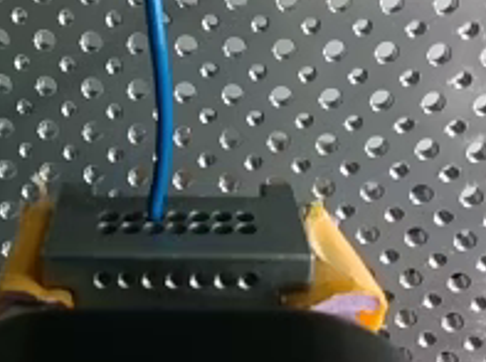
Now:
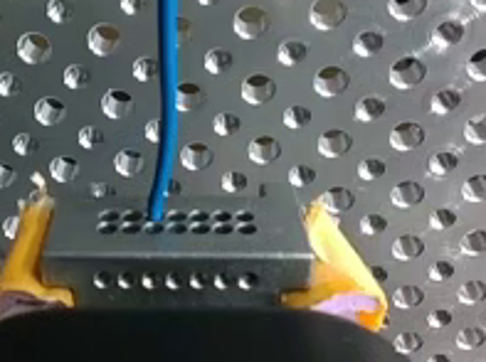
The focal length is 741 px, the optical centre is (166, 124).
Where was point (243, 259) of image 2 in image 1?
moved
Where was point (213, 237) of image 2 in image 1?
moved
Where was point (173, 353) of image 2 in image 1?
on the gripper
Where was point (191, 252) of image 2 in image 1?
moved
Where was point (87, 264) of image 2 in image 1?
moved
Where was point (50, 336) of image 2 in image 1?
on the gripper
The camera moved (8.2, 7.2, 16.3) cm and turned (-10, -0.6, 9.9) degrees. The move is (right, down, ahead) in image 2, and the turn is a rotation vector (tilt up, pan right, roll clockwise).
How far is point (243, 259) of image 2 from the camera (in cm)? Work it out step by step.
Same point in image 1: it moved, so can't triangulate
Depth: about 11.3 cm
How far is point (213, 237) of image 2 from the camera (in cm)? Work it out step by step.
Same point in image 1: it moved, so can't triangulate
Depth: about 11.7 cm
